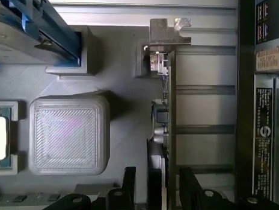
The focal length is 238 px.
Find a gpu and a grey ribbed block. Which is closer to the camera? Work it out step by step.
Gpu: at (165, 115), depth ≈ 15.6 cm
Grey ribbed block: at (68, 131), depth ≈ 8.4 cm
Depths: 8.4 < 15.6
Answer: grey ribbed block
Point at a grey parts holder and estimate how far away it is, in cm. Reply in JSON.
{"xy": [111, 65], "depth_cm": 22.7}
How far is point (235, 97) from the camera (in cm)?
22.8
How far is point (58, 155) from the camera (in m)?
0.083
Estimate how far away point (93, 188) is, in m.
0.213
